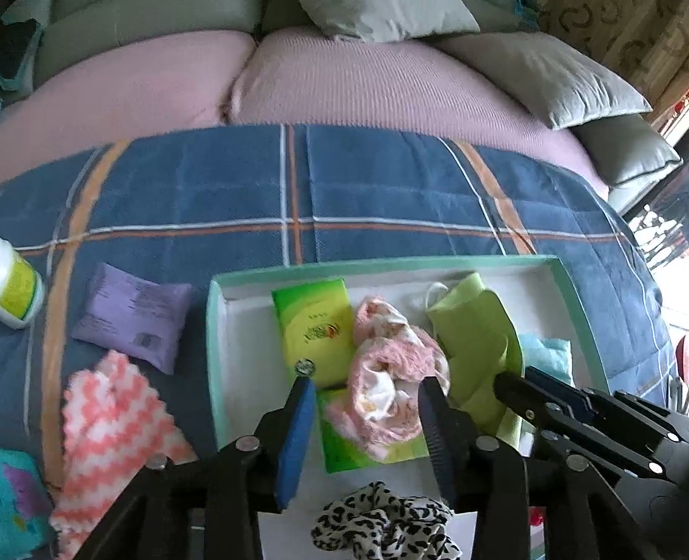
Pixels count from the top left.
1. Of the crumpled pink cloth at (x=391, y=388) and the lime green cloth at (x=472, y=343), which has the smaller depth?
the crumpled pink cloth
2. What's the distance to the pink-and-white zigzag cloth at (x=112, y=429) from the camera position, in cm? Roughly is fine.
The camera is 13 centimeters from the pink-and-white zigzag cloth at (x=112, y=429).
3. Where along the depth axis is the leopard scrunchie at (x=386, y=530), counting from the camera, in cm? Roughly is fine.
Its depth is about 11 centimeters.
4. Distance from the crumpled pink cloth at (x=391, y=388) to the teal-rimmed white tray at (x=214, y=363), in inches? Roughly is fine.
4 inches
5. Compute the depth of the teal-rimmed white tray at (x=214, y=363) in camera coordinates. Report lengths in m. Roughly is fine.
About 0.16 meters.
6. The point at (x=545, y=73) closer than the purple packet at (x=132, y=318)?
No.
